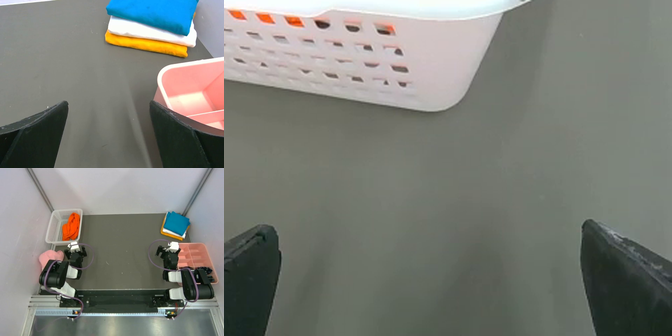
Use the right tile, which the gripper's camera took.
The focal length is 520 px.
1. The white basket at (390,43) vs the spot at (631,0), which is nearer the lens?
white basket at (390,43)
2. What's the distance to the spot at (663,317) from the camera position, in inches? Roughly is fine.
4
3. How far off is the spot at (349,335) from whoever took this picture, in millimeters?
190
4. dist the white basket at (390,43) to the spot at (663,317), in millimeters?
114
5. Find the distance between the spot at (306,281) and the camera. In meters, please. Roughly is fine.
0.20
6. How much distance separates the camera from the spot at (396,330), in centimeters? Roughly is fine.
19
